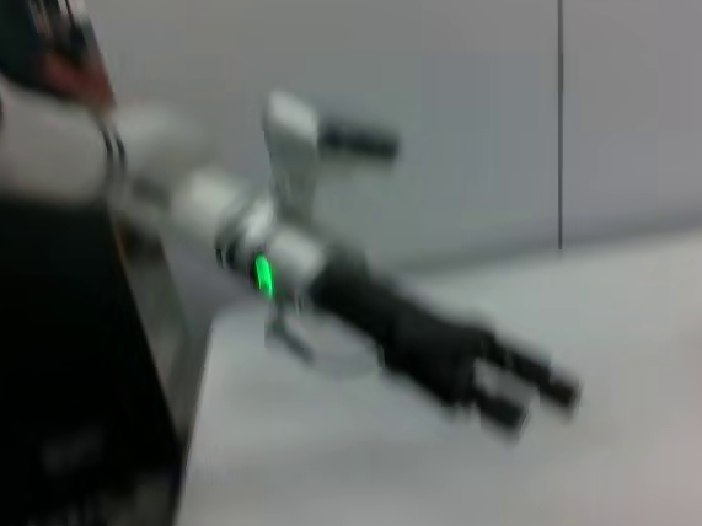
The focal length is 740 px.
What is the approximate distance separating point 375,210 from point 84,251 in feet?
0.999

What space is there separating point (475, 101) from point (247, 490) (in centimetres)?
39.8

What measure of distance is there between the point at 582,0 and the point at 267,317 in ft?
1.365

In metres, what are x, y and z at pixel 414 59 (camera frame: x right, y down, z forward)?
(0.057, -0.183, 0.673)

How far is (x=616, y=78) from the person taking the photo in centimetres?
68.6

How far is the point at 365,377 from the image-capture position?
64.2 cm

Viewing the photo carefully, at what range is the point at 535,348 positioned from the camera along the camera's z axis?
2.101 ft

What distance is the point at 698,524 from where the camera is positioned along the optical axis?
459 millimetres

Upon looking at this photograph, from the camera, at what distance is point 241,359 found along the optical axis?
0.698 metres

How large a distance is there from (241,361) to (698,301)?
0.416 m

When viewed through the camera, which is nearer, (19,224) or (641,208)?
(19,224)

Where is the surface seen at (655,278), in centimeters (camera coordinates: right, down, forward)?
(28.9, 1.5, 71.2)

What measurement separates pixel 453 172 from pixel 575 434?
28.9 centimetres

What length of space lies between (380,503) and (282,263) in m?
0.184

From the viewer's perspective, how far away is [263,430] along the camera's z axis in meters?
0.601

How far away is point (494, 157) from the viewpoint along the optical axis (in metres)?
0.721

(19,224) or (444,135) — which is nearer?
(19,224)

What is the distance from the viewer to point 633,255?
76.1 cm

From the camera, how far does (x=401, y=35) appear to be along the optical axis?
2.172 ft

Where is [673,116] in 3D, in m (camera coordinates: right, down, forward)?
(0.301, -0.137, 0.705)

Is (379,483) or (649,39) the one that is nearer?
(379,483)
